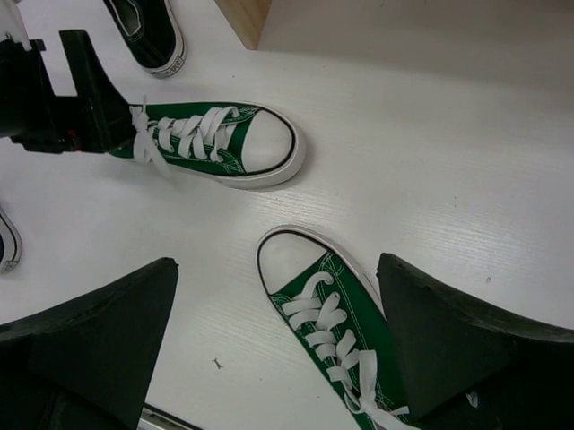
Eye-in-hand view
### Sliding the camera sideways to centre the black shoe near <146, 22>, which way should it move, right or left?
left

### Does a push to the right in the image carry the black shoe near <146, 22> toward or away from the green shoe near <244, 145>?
toward

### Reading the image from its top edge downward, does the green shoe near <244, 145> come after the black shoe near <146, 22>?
yes

